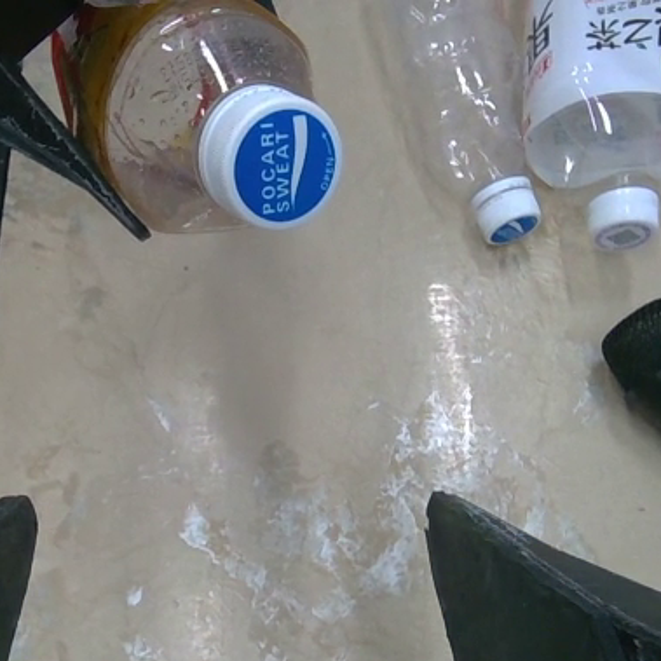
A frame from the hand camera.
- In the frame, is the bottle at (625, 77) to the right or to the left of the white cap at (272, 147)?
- right
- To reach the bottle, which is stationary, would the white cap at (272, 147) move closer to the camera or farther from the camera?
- farther
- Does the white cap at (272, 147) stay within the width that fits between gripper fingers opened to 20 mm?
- nope
